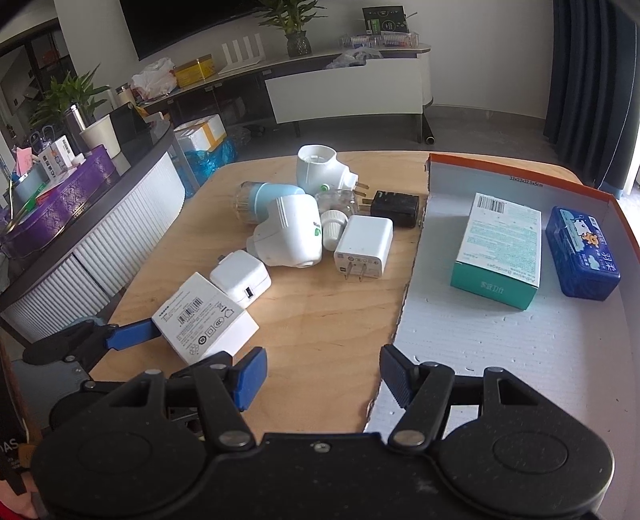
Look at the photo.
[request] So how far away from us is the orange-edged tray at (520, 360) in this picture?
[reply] Somewhere near 16.9 centimetres.
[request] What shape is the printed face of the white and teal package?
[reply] Its printed face is rectangular.
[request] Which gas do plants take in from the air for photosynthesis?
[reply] Carbon dioxide
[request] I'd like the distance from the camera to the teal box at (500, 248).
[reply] Looks like 19.8 centimetres.
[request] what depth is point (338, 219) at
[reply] Depth: 26.3 centimetres.
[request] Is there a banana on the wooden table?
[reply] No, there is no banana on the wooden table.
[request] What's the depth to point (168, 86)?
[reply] About 113.2 centimetres from the camera.
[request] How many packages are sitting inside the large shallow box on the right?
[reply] Two
